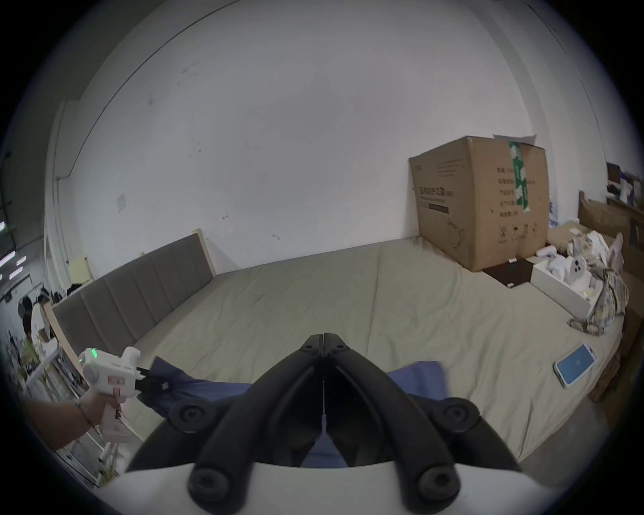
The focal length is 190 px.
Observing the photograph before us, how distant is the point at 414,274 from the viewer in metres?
0.682

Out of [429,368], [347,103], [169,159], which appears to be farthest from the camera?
[169,159]

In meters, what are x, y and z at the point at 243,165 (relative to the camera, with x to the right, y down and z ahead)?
(-0.514, -0.601, 1.084)

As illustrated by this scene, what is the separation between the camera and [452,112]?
32.73 inches

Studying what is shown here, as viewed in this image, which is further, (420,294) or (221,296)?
(221,296)

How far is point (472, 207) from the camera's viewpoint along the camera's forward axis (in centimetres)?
51.9

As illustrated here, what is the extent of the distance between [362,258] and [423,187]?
0.531m

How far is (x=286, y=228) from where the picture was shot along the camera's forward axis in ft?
3.949

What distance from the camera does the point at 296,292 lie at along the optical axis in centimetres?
76.7

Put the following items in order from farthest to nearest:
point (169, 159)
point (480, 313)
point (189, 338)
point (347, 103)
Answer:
point (169, 159), point (347, 103), point (189, 338), point (480, 313)

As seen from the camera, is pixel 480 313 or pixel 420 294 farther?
pixel 420 294

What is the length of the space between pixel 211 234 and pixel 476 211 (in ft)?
5.079

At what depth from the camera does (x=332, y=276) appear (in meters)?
0.836

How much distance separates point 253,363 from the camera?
1.402 feet

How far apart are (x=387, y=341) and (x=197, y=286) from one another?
1.223 m

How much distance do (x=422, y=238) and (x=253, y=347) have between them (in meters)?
1.046

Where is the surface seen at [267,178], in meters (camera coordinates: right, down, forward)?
(-0.341, -0.499, 1.107)

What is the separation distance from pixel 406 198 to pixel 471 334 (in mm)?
945

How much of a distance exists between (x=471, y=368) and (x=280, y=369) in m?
0.404

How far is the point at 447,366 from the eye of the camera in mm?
289

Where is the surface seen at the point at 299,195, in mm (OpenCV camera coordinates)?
(-136, -384, 1130)

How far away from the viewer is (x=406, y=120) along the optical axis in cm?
90.9

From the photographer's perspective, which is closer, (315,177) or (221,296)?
(221,296)
